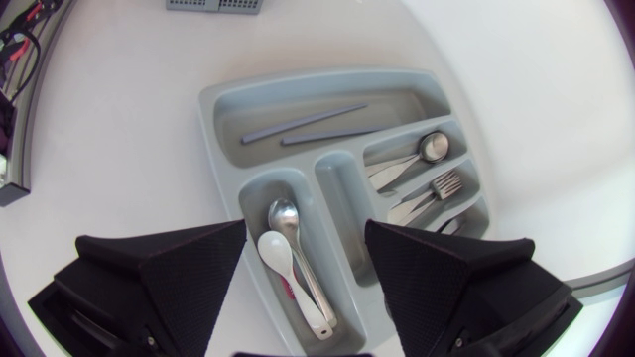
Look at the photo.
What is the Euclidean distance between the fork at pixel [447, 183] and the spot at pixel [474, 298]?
32.6 cm
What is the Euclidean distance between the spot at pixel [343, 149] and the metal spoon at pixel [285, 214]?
7.8 cm
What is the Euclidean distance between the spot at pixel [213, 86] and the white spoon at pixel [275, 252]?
15.5 cm
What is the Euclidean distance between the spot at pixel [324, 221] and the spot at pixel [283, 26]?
27.9 cm
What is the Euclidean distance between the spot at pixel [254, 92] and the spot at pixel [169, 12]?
20.9 cm
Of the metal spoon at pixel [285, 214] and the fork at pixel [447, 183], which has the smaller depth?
the metal spoon
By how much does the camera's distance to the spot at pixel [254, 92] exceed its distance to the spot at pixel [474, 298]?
16.4 cm
